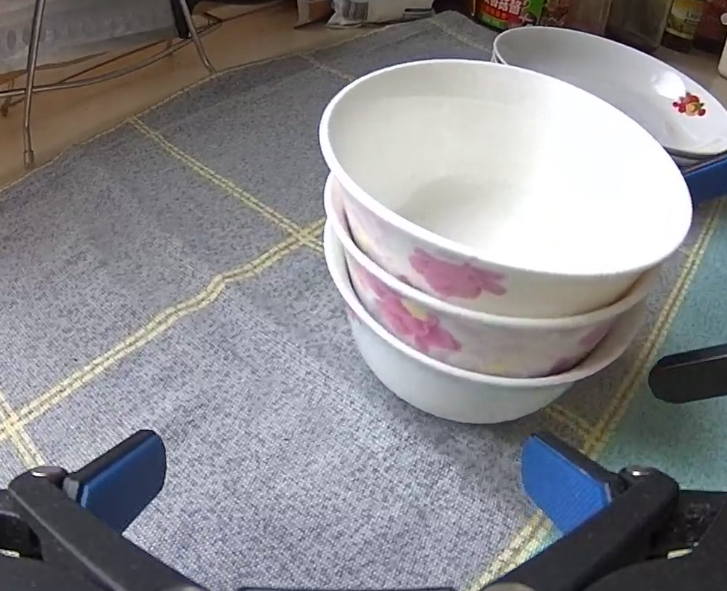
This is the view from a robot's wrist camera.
How long would a straight line from point (x=141, y=149) to the spot at (x=80, y=116) be in m? Digits only.
0.074

how far away is point (x=30, y=39) from the camera in this shot
Use m. Digits only.
0.258

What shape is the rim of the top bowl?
Round

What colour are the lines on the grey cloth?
Pale yellow

How far does the camera sit from the spot at (x=80, y=116) in m? Digits only.
0.326

Roughly how far is point (x=259, y=355) from point (x=1, y=110) in the actual scene in m? Digits only.
0.304

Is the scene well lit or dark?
Well lit

